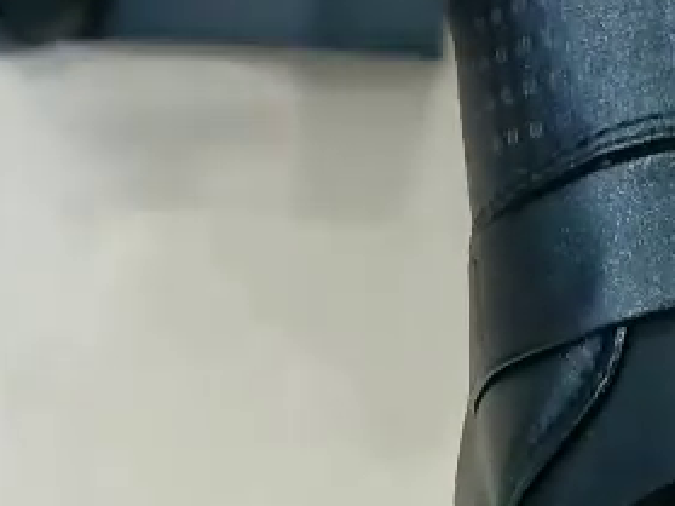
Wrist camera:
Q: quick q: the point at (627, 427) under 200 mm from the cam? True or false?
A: true
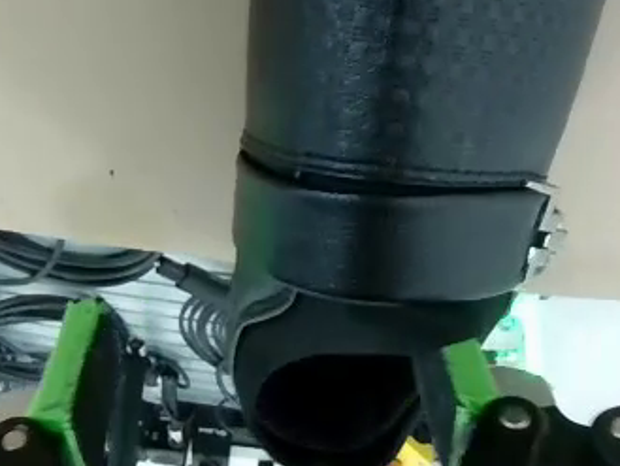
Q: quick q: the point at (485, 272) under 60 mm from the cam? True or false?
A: false
